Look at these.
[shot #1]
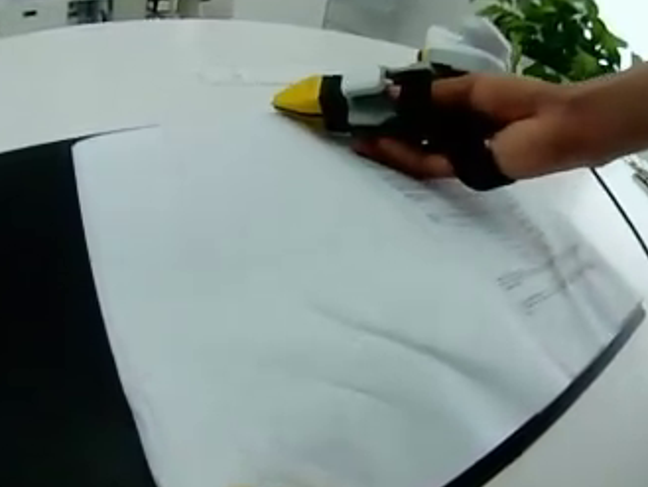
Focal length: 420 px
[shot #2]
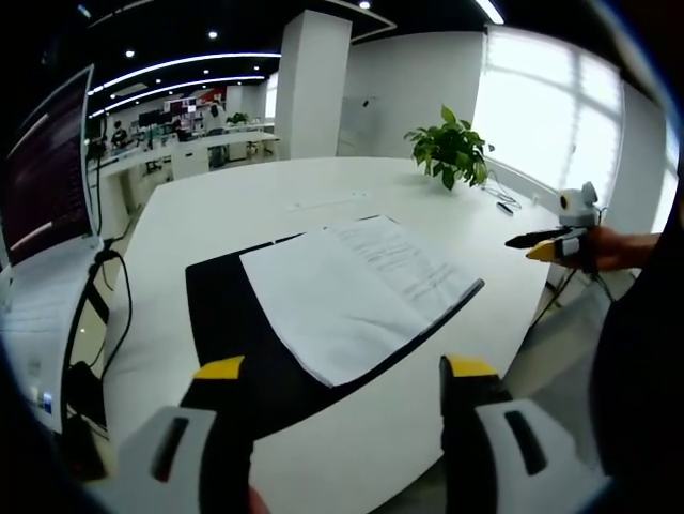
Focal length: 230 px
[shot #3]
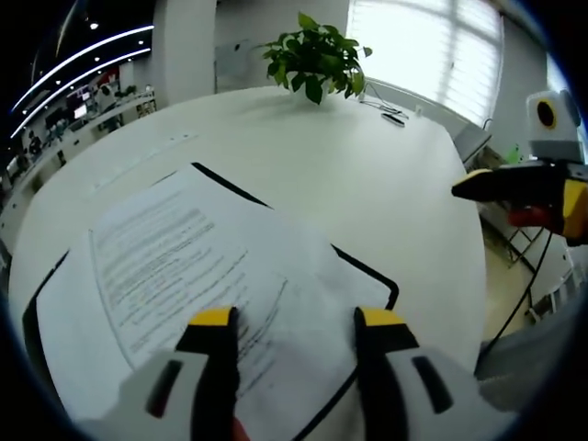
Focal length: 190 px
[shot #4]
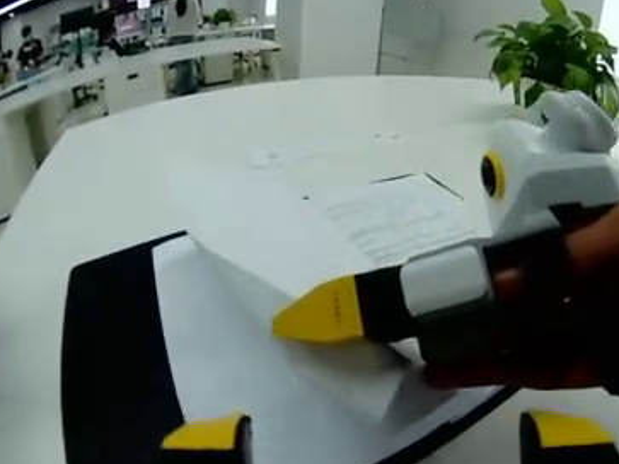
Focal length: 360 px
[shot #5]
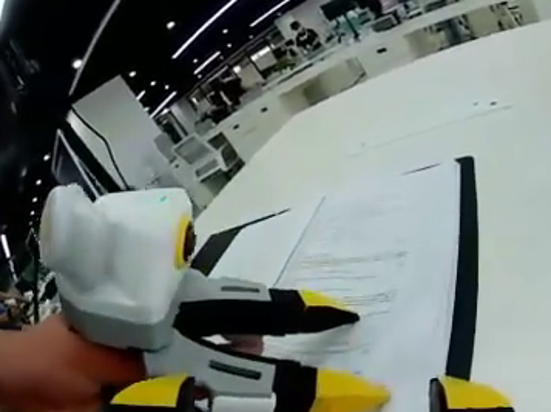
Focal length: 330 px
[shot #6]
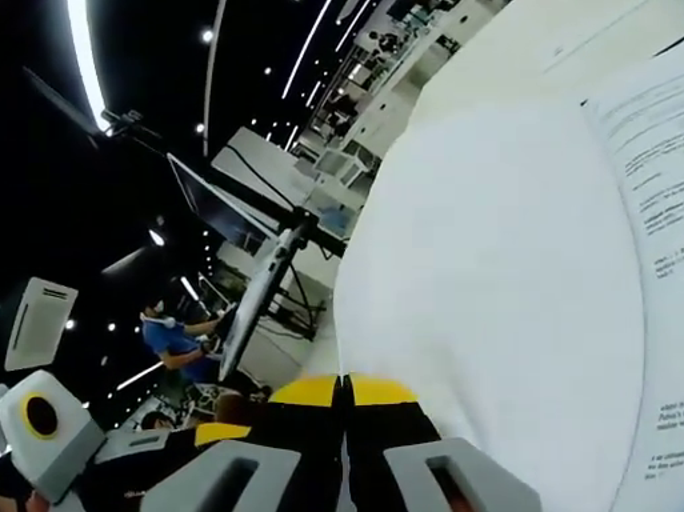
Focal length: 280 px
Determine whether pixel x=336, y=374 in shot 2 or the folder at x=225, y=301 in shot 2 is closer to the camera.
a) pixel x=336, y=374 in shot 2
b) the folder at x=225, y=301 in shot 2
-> a)
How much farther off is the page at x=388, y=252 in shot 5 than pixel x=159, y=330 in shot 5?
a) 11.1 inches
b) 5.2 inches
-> b)
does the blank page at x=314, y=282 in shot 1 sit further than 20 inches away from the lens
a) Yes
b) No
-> b)
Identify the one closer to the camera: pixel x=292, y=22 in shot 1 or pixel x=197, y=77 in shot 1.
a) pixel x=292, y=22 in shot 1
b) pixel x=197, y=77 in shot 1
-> b)
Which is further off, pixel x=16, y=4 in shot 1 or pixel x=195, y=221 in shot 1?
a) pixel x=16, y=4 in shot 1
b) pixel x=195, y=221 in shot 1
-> a)
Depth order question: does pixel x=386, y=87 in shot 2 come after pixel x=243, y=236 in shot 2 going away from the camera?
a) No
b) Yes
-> b)
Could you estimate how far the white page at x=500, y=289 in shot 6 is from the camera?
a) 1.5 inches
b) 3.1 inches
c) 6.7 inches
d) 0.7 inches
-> c)
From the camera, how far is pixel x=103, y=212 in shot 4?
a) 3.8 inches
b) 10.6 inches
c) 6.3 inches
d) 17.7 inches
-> d)
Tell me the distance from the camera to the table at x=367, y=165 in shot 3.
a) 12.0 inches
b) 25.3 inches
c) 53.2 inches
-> a)
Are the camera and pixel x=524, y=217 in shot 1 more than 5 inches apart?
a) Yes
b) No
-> a)
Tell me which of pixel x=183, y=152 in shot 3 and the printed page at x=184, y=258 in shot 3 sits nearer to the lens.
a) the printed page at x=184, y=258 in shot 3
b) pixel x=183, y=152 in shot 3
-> a)
